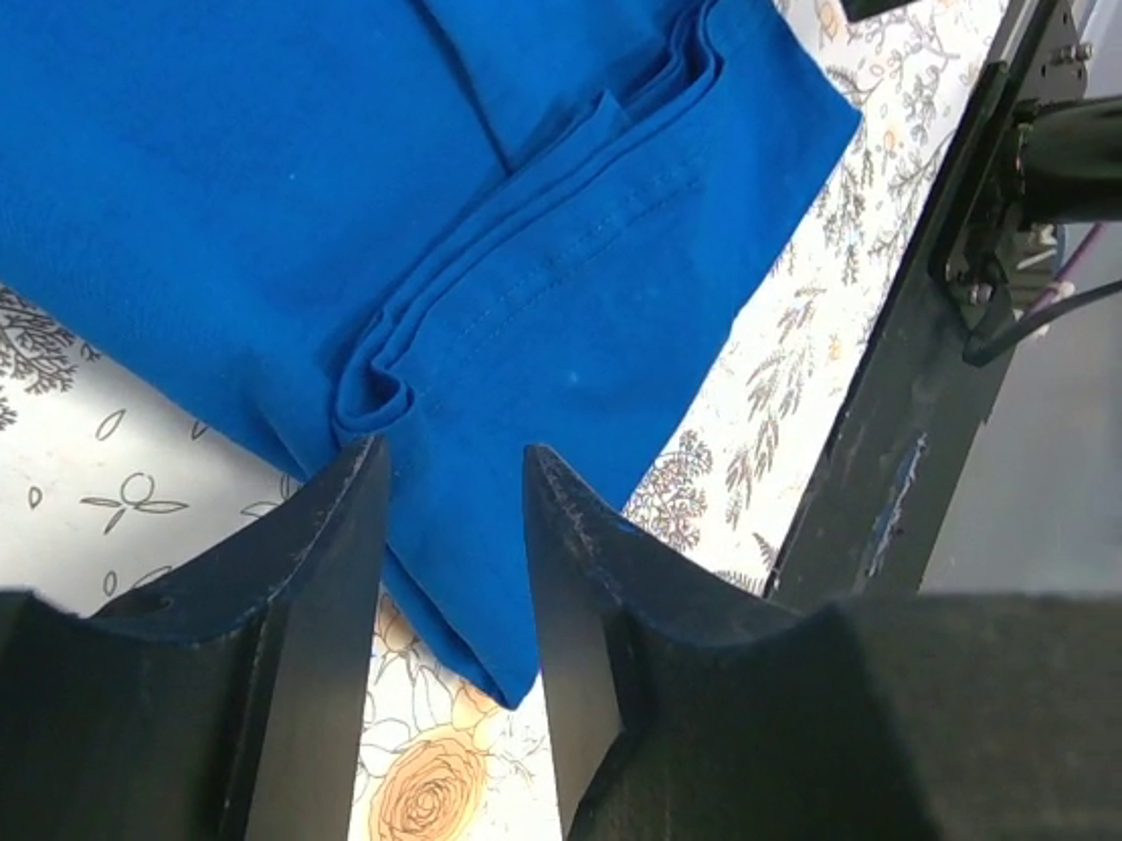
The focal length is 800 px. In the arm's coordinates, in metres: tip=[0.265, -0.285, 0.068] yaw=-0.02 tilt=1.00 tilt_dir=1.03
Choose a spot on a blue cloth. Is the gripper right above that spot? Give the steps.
Blue cloth: at (437, 162)
Where the gripper would land: (376, 440)
Offset right in the picture: about 0.028 m
Offset up in the picture: about 0.065 m
Picture right, in the arm's axes = (cos(yaw), sin(yaw)) = (cos(-0.02), sin(-0.02)) = (1.000, -0.020)
Picture up, in the arm's axes = (-sin(yaw), cos(yaw)) = (0.020, 1.000)
Move = offset right * picture right + offset up * picture up = 0.028 * (1.000, -0.020) + 0.065 * (0.020, 1.000) = (0.029, 0.064) m
Target = tip + move = (0.265, -0.285) + (0.029, 0.064) = (0.294, -0.221) m
Length of the move = sqrt(0.029^2 + 0.064^2) = 0.070 m
Lined up (within 0.02 m)? 0.070 >= 0.02, so no
